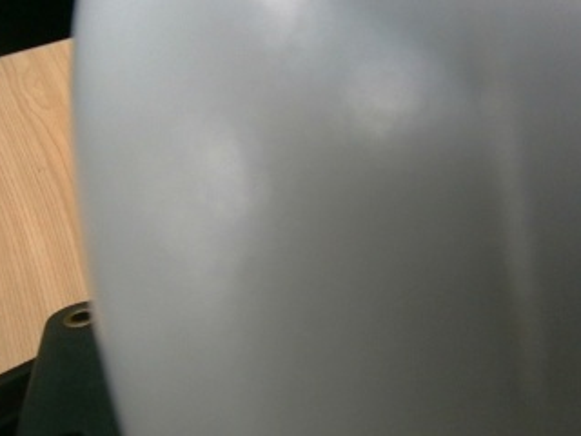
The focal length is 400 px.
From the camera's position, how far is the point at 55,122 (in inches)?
13.60

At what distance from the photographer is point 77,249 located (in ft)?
0.90

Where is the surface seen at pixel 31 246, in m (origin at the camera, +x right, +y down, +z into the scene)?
(-0.186, 0.020, 0.272)

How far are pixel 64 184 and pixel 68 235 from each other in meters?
0.05

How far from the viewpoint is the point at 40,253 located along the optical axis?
269 mm

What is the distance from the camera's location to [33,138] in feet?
1.09

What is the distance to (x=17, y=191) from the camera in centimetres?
29.8

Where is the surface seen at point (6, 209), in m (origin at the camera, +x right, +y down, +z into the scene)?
(-0.217, -0.006, 0.288)

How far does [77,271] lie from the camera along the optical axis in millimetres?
264

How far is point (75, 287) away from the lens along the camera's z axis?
256 millimetres

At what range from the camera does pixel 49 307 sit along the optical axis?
24.7 centimetres

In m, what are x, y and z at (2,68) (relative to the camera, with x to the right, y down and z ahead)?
(-0.296, -0.154, 0.387)

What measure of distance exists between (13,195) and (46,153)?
0.05 meters

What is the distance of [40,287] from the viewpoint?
0.25 meters
